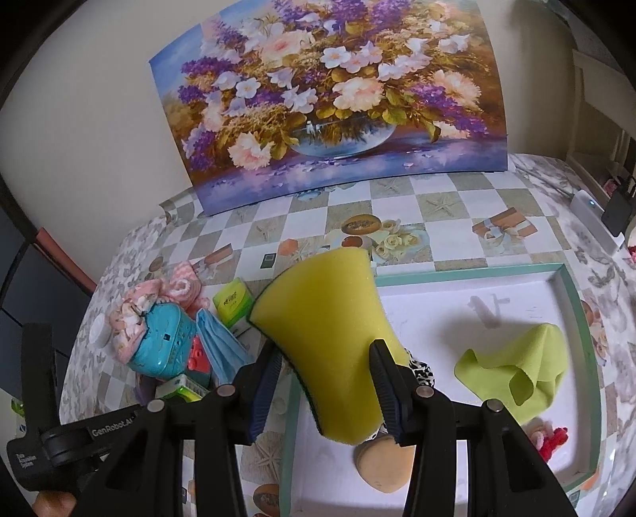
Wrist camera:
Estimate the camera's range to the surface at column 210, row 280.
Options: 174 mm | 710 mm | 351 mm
351 mm
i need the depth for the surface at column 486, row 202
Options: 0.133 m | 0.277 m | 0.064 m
0.277 m
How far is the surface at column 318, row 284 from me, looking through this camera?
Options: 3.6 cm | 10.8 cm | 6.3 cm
10.8 cm
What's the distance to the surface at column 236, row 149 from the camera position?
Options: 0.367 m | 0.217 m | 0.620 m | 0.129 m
0.367 m
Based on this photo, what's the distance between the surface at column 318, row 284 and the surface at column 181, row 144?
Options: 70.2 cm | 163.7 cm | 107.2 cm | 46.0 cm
46.0 cm
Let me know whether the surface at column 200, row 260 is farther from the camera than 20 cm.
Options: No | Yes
Yes
